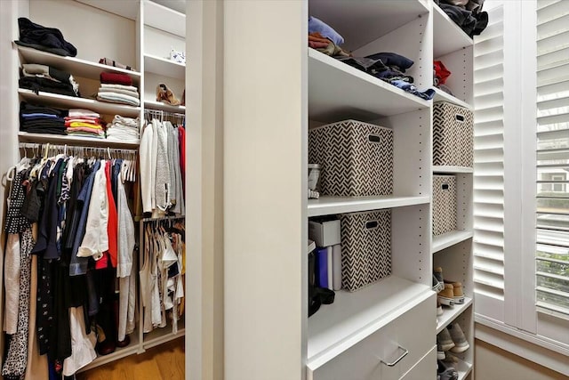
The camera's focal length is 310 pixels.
Prompt: Looking at this photo, is the window shutter at x=489, y=166 or the dark folded garment at x=44, y=38 farther from where the picture was taken?
Response: the dark folded garment

Prompt: Along the optical axis, what's the offset from the fabric storage box at x=353, y=158 to the white shelf at x=73, y=64? (in meters) Round it.
Response: 0.9 m

Prompt: Estimate the distance between the camera and the spot at pixel x=210, y=184. (in meters) Round it.
Response: 1.1 m

Prompt: Are the camera and the pair of shoes at x=448, y=290 less than 0.9 m apart? Reply YES or NO.
Response: NO

Prompt: closer to camera: the spot at pixel x=452, y=64 or the spot at pixel x=403, y=2?
Response: the spot at pixel x=403, y=2

Prompt: Along the viewing direction, how far away is the spot at pixel x=530, y=21? (in meters) Round it.
Response: 1.4 m

